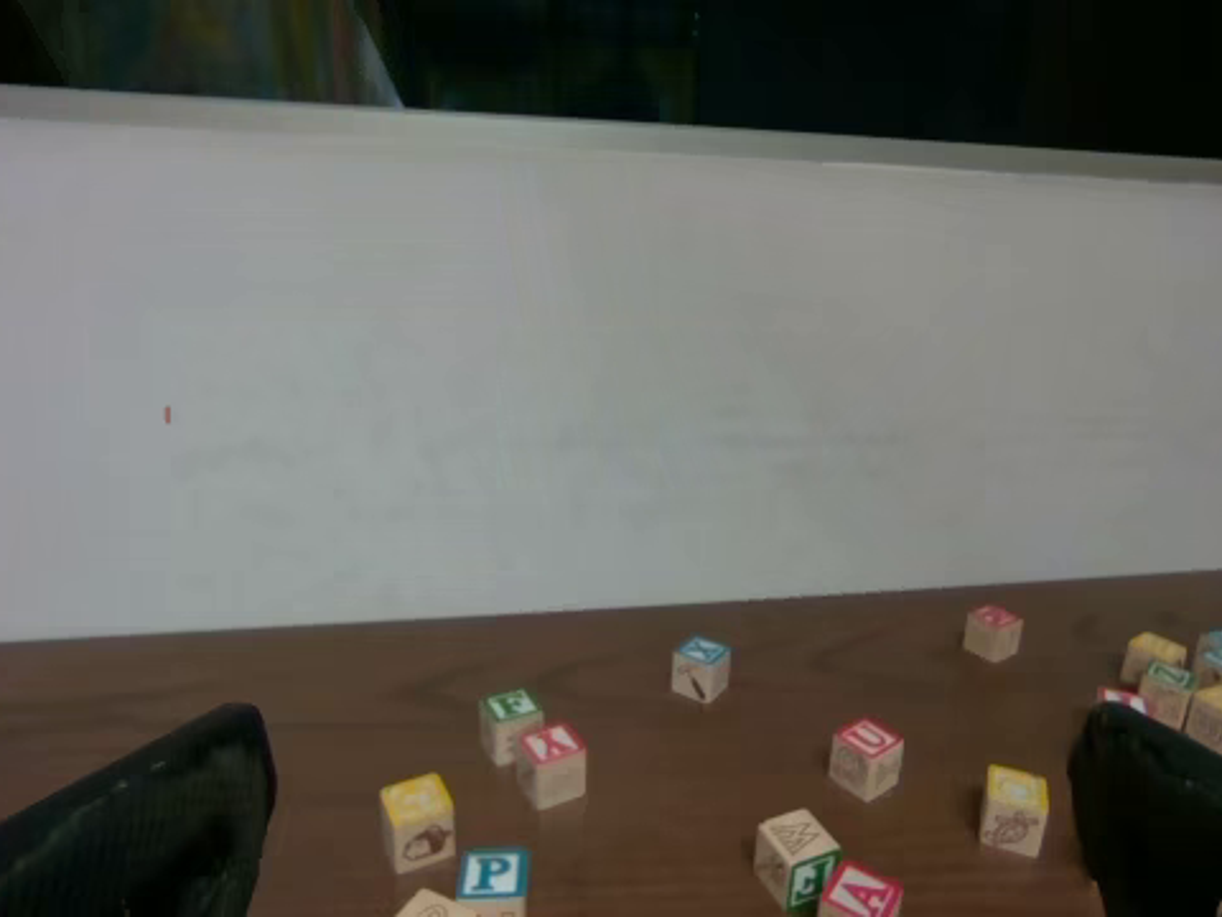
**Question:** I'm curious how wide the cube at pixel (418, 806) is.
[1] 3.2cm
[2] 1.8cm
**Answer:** 1

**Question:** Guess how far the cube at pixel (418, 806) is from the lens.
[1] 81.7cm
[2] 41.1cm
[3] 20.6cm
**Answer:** 2

